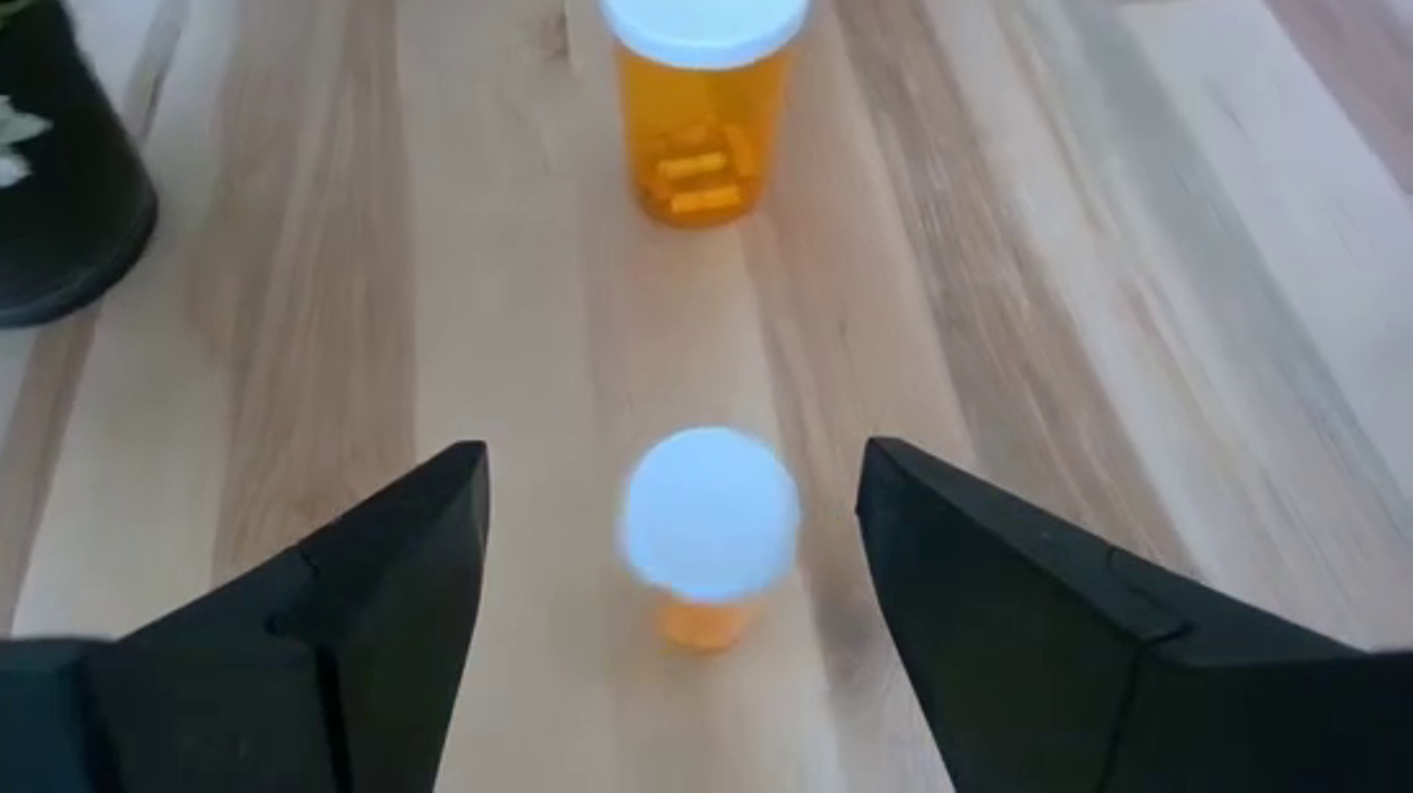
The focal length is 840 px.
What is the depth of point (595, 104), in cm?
25.7
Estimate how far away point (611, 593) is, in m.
0.182
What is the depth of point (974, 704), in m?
0.079
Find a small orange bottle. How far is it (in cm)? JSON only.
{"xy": [706, 539], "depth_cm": 12.5}
